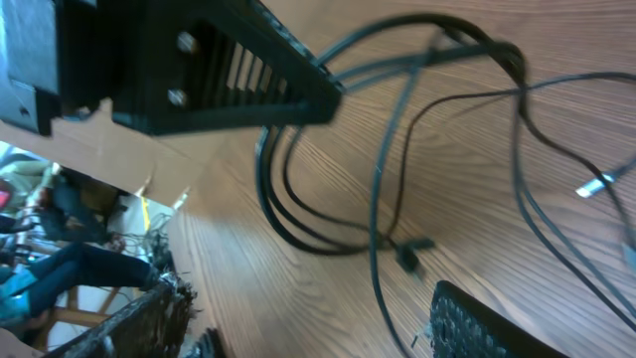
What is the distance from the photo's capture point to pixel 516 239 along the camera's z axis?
342 millimetres

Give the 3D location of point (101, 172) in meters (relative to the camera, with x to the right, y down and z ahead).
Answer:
(-0.499, -0.011, 0.749)

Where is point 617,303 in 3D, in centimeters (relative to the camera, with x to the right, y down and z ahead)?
(26.0, 10.9, 27.5)

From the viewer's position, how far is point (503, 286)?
1.088 ft

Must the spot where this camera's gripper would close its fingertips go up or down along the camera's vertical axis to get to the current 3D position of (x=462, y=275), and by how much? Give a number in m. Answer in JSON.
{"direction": "down", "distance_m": 0.076}

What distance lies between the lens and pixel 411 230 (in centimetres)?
42.3

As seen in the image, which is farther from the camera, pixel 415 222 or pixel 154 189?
pixel 154 189

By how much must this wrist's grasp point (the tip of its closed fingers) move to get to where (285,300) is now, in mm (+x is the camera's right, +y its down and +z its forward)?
(-46, 159, 411)

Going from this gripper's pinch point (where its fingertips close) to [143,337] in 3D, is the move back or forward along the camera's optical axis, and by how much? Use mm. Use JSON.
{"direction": "back", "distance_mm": 29}

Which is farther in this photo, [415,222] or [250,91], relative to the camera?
[415,222]

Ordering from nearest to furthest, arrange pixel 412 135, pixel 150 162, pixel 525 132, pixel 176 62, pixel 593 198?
pixel 176 62 → pixel 593 198 → pixel 525 132 → pixel 412 135 → pixel 150 162

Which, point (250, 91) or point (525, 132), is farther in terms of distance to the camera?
point (525, 132)

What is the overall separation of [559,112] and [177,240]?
79.9 centimetres

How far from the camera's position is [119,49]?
117 mm

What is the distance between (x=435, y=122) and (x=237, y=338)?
1.544ft

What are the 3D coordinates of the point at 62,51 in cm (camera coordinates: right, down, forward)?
(-7.7, -3.8, 9.7)

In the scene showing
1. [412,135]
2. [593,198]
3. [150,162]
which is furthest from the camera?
[150,162]

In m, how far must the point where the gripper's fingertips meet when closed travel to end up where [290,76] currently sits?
0.082

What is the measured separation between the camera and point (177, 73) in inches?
4.82

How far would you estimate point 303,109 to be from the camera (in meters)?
0.136

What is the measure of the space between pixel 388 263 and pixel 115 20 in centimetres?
39.1

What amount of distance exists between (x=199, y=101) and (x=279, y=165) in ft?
1.761

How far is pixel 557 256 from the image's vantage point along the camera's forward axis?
1.029ft

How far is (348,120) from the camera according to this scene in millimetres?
592

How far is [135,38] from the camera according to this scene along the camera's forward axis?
112 millimetres

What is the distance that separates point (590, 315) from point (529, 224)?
0.094 meters

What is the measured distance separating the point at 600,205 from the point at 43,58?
0.422m
